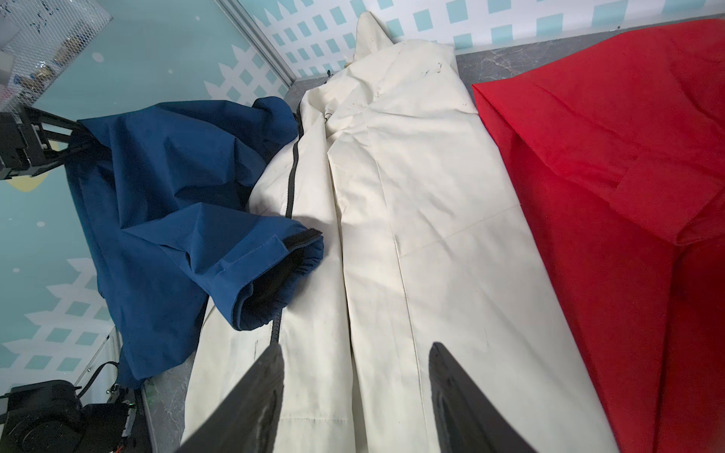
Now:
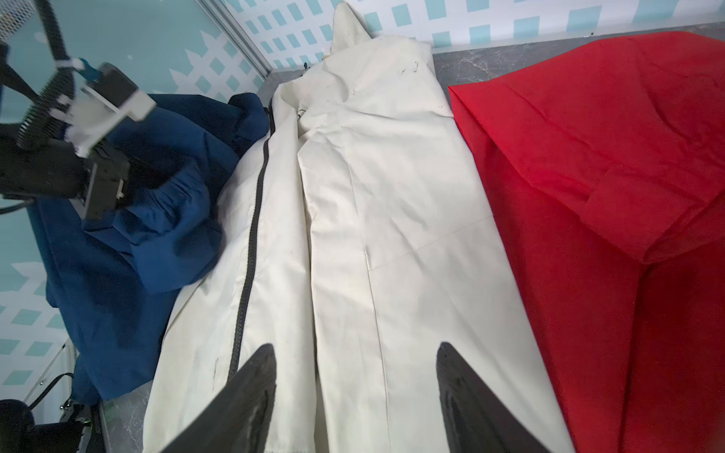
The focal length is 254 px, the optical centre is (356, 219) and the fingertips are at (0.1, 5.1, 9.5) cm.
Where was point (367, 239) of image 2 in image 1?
[396, 229]
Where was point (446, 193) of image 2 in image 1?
[472, 185]
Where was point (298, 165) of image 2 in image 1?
[328, 163]
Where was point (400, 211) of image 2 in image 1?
[428, 202]
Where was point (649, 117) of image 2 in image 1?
[679, 104]
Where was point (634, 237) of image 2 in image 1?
[666, 220]
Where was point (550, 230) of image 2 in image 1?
[579, 217]
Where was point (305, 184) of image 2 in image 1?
[335, 180]
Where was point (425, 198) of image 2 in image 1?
[452, 190]
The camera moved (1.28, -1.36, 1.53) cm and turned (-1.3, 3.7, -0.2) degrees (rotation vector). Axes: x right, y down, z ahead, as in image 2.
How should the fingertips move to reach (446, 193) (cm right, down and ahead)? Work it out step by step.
Same point in image 1: (472, 185)
Lens distortion: small
With the camera's turn undone = (472, 185) rotated by (1.3, -3.7, 0.2) degrees = (453, 180)
Parallax in y = 180 - 193 = -13 px
Pixels from centre = 180 - 219 = -39 px
Depth = (focal length · move down - pixels from centre · move ahead) / parallax = (254 · (-1.36) - (-39) · 1.53) / (-13) = (-345.44 - (-59.67)) / (-13) = -285.77 / (-13) = 22.0 cm
Right of the camera ≈ 7.7 cm
Down from the camera ≈ -2.1 cm
Offset = (right, down, depth) - fingertips = (7.7, -2.1, 22.0) - (0.1, 5.1, 9.5) = (7.6, -7.2, 12.5) cm
Between the fingers? no
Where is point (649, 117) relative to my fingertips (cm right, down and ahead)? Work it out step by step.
Same point in image 1: (679, 104)
Lens distortion: small
With the camera's turn undone = (679, 104) rotated by (1.3, -3.7, 0.2) degrees = (643, 107)
Parallax in y = 107 - 117 = -10 px
Pixels from centre = 107 - 219 = -112 px
Depth = (focal length · move down - pixels from centre · move ahead) / parallax = (254 · (-1.36) - (-112) · 1.53) / (-10) = (-345.44 - (-171.36)) / (-10) = -174.08 / (-10) = 17.4 cm
Right of the camera ≈ 20.2 cm
Down from the camera ≈ -6.5 cm
Offset = (right, down, depth) - fingertips = (20.2, -6.5, 17.4) - (0.1, 5.1, 9.5) = (20.1, -11.6, 7.9) cm
Between the fingers? no
